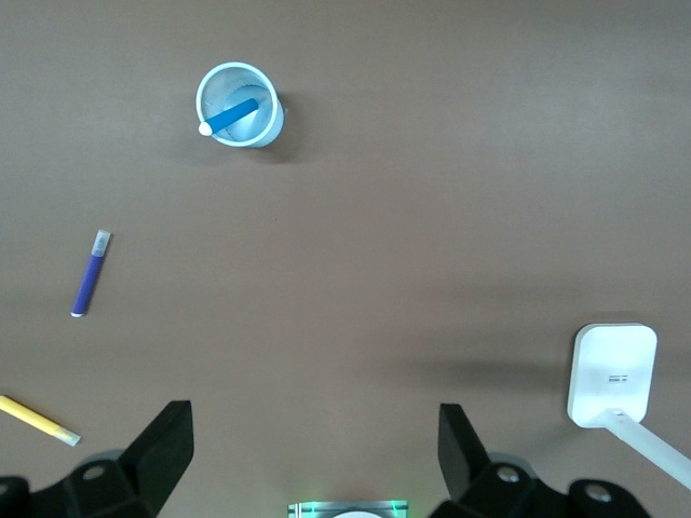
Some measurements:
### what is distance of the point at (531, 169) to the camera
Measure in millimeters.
~588mm

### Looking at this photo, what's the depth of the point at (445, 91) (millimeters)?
~564mm

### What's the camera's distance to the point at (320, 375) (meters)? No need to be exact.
~0.63m

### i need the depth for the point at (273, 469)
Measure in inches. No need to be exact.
~26in

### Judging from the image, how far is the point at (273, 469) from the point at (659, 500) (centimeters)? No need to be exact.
~65cm

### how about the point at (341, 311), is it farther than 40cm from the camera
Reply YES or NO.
YES

